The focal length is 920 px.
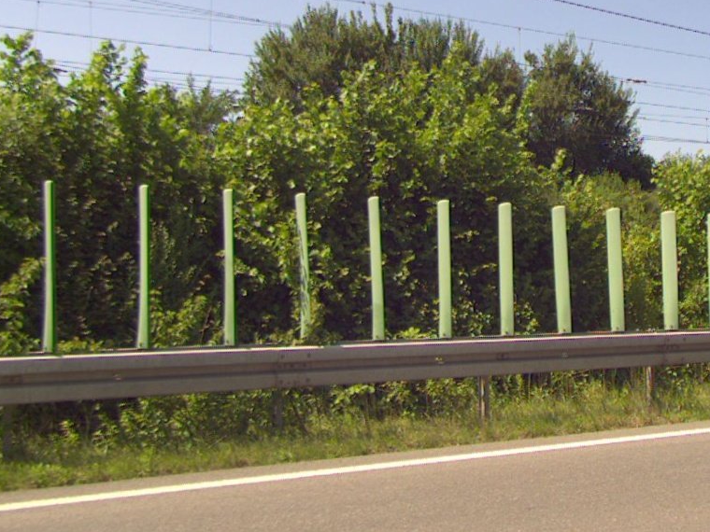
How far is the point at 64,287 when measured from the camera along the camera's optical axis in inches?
368

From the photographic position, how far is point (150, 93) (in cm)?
1077

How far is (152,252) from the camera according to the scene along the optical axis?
999 centimetres

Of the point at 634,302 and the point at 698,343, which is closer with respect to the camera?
the point at 698,343

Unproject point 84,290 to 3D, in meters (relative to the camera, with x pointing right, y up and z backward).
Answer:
(-2.63, -0.23, -9.39)

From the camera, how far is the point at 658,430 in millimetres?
7402

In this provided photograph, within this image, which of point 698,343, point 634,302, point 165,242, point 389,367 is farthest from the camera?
point 634,302

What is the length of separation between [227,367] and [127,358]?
0.78 metres

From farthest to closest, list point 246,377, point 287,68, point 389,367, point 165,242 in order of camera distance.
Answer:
point 287,68, point 165,242, point 389,367, point 246,377

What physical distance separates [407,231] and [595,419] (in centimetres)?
400

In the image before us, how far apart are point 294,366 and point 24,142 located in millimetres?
4177

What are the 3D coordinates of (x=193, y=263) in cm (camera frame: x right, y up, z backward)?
(-172, 3, -1023)

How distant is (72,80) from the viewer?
10020 millimetres

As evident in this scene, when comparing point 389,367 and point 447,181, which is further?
point 447,181

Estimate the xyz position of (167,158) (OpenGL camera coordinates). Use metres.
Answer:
(-2.08, 1.17, -10.60)

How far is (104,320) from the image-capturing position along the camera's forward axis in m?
9.37

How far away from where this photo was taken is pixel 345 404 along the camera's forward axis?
8446 millimetres

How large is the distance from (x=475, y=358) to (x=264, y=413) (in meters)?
1.86

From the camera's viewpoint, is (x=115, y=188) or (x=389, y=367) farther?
(x=115, y=188)

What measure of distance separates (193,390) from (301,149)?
5.54m

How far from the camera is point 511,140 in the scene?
11.7 meters

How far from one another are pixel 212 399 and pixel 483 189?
5.09 metres

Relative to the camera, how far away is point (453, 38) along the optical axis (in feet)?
39.4
